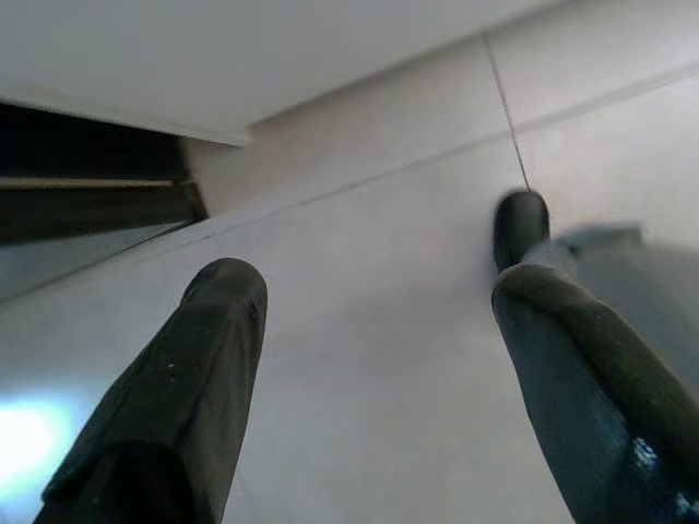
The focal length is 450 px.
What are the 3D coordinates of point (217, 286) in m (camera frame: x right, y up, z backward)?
(-0.026, -0.005, -0.086)

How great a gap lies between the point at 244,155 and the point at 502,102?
1.166ft

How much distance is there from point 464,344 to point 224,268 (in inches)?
22.21

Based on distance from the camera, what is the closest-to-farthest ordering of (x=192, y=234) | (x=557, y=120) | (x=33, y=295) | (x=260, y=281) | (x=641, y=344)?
(x=641, y=344) → (x=260, y=281) → (x=557, y=120) → (x=192, y=234) → (x=33, y=295)

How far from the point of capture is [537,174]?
0.56 meters

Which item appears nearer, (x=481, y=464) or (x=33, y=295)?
(x=481, y=464)

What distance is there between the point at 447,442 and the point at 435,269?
261 millimetres

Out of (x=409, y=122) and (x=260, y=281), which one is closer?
(x=260, y=281)

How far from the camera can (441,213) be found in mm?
594

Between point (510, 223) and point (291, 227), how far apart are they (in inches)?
11.75

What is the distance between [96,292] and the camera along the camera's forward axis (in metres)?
0.77

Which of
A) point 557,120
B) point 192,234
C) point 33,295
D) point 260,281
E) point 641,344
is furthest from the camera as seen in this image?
point 33,295

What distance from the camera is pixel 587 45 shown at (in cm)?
52.5

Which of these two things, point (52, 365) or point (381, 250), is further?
point (52, 365)

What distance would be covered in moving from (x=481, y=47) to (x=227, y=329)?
1.899ft

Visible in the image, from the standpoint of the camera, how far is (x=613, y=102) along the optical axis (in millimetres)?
530

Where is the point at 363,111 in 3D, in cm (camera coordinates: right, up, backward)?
(1.3, 19.7, -59.1)

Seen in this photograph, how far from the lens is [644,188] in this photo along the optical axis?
1.769 feet

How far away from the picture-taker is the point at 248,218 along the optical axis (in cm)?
64.9

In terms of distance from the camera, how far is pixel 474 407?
0.63m

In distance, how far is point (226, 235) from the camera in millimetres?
661

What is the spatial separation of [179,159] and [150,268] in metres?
0.18

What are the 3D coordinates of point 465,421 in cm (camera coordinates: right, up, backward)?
(16.2, -23.3, -63.9)
